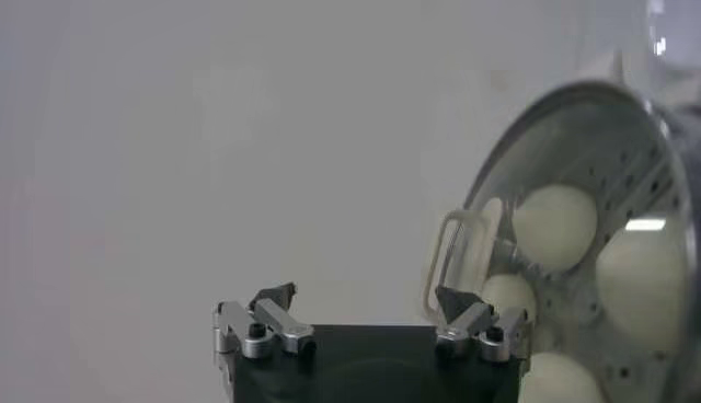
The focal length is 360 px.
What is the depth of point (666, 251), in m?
0.18
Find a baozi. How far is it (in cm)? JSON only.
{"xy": [552, 226], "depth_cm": 30.4}
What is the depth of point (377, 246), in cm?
57.9
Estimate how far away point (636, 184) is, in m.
0.27
